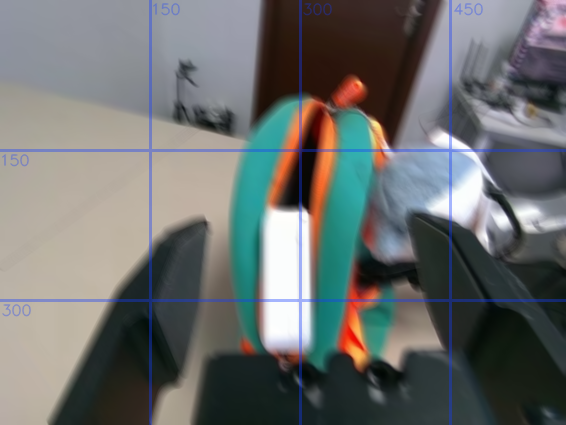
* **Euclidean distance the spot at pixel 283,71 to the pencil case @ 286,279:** 7.3 feet.
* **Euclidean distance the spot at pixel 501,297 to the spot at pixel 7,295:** 1.4 feet.
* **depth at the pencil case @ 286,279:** 0.7 feet.
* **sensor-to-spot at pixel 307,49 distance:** 7.1 feet.
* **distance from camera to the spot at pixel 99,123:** 2.4 feet.
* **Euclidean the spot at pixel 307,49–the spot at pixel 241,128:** 2.2 feet.
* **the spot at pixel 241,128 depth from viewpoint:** 8.0 feet.
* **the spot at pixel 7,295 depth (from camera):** 1.1 feet.
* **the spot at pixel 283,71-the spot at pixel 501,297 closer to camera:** The spot at pixel 501,297.
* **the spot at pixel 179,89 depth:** 7.8 feet.
